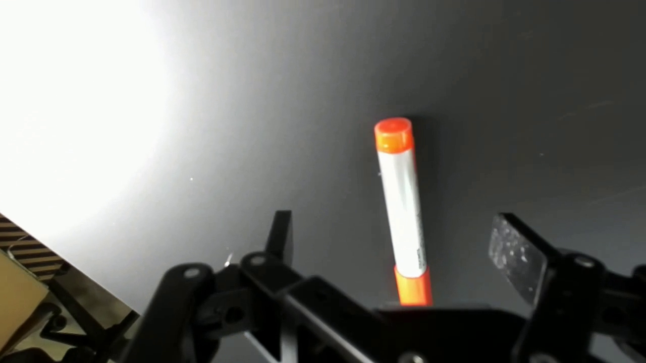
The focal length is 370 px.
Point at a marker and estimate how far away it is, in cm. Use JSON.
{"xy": [393, 129], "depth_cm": 17.0}
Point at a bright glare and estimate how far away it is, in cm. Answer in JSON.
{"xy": [84, 82], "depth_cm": 17.0}
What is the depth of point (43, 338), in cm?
139.8
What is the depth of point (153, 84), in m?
0.170
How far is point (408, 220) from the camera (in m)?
0.201
